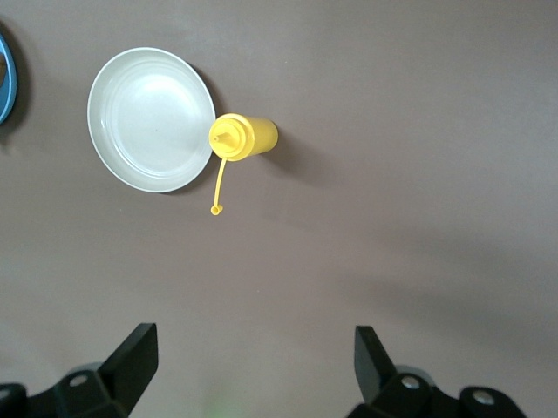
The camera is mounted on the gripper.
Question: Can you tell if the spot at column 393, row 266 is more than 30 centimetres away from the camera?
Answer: yes

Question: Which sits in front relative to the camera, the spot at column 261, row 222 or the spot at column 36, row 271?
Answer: the spot at column 261, row 222

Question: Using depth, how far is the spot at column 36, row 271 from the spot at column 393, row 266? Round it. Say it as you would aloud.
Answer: sixty-two centimetres

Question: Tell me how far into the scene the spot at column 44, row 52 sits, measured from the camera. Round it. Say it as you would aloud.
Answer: fifty-one centimetres

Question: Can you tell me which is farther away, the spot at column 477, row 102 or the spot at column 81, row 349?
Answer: the spot at column 81, row 349

